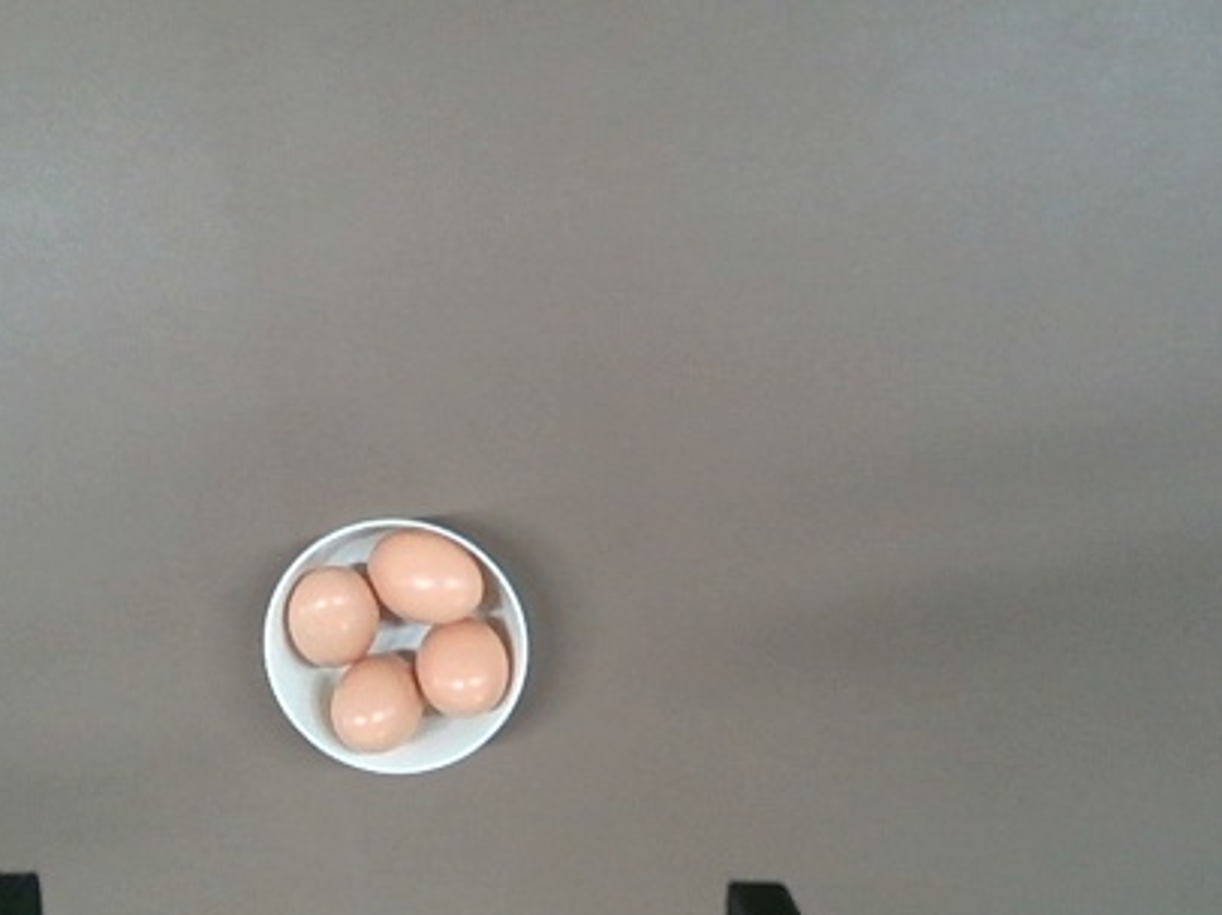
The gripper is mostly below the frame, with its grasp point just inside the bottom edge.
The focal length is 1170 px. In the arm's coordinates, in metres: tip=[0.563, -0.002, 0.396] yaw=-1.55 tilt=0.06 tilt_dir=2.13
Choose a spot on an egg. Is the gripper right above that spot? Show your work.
Egg: pixel (425, 576)
Going straight down, the gripper lands at: (480, 487)
Gap right in the picture ~ -0.023 m
Gap up in the picture ~ -0.034 m
Picture right, in the arm's axes = (cos(yaw), sin(yaw)) = (cos(-1.55), sin(-1.55)) = (0.021, -1.000)
Picture up, in the arm's axes = (-sin(yaw), cos(yaw)) = (1.000, 0.021)
Move = gap right * picture right + gap up * picture up = -0.023 * (0.021, -1.000) + (-0.034) * (1.000, 0.021) = (-0.034, 0.022) m
Target = tip + move = (0.563, -0.002) + (-0.034, 0.022) = (0.529, 0.020) m
Distance to move = sqrt((-0.034)**2 + 0.022**2) = 0.040 m
Lined up (within 0.02 m)? 0.040 >= 0.02, so no
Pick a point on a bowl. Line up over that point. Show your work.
Bowl: pixel (299, 687)
Going straight down, the gripper lands at: (480, 487)
Gap right in the picture ~ -0.084 m
Gap up in the picture ~ -0.090 m
Picture right, in the arm's axes = (cos(yaw), sin(yaw)) = (cos(-1.55), sin(-1.55)) = (0.021, -1.000)
Picture up, in the arm's axes = (-sin(yaw), cos(yaw)) = (1.000, 0.021)
Move = gap right * picture right + gap up * picture up = -0.084 * (0.021, -1.000) + (-0.090) * (1.000, 0.021) = (-0.092, 0.082) m
Target = tip + move = (0.563, -0.002) + (-0.092, 0.082) = (0.471, 0.080) m
Distance to move = sqrt((-0.092)**2 + 0.082**2) = 0.123 m
Lined up before the move (within 0.02 m)? 0.123 >= 0.02, so no
